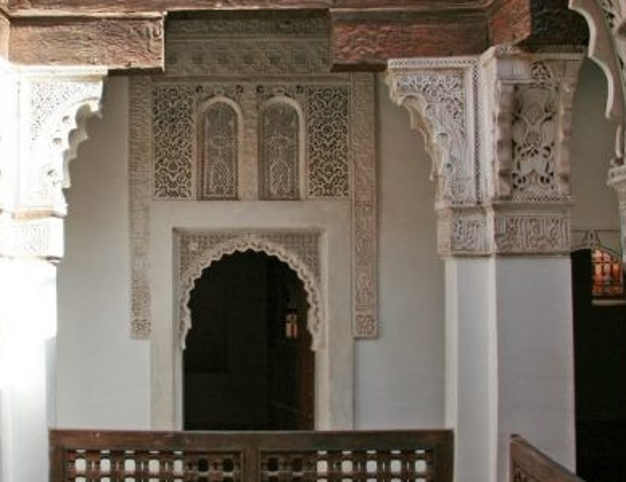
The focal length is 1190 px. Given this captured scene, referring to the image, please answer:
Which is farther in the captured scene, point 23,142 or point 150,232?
point 150,232

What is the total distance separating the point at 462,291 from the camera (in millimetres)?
5917

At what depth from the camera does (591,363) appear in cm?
1166

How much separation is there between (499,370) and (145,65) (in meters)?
2.19

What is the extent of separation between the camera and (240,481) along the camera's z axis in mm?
5777

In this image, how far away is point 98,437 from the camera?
587 centimetres

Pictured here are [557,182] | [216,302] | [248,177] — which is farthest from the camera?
[216,302]

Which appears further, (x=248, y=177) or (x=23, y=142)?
(x=248, y=177)

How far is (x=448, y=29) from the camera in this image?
18.3 ft

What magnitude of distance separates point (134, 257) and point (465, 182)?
9.20 feet

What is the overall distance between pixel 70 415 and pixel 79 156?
66.6 inches

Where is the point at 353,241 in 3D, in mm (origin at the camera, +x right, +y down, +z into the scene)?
(263, 3, 7786)

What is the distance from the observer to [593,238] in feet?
25.8

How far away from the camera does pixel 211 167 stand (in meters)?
7.76

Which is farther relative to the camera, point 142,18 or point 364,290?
point 364,290

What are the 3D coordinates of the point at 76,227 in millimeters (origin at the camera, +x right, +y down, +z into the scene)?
(-1552, -92, 7840)

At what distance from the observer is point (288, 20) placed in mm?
7415

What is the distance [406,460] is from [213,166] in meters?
2.69

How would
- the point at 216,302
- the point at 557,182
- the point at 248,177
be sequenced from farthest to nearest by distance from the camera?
the point at 216,302 > the point at 248,177 > the point at 557,182

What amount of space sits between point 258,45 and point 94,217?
1562mm

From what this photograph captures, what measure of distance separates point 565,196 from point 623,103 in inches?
88.5

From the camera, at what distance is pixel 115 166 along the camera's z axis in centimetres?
783

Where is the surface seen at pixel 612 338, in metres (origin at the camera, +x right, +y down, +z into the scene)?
(2.93, 0.95, 11.70)
